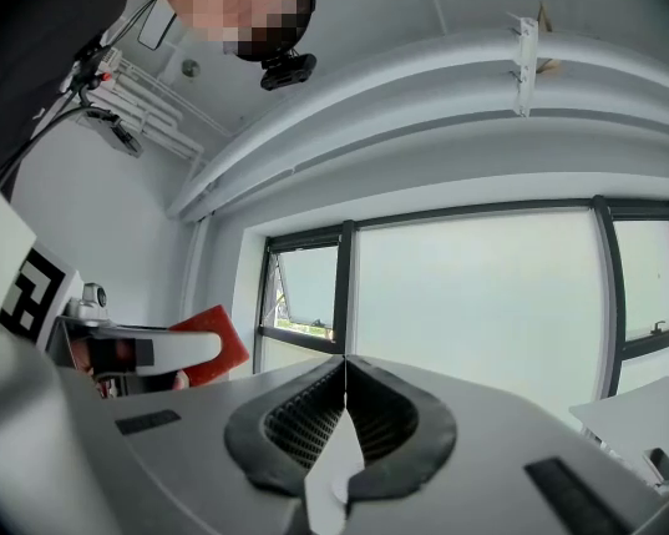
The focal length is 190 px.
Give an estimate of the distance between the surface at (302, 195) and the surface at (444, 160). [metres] 0.90 metres or so.
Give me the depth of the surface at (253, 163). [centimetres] Somewhere near 107 centimetres.
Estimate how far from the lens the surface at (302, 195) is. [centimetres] Estimated at 124 centimetres.
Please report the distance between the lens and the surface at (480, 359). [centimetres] I'd say 80 centimetres.
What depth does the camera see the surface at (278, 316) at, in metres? Close to 1.79 metres.
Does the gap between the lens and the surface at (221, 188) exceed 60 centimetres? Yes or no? Yes.
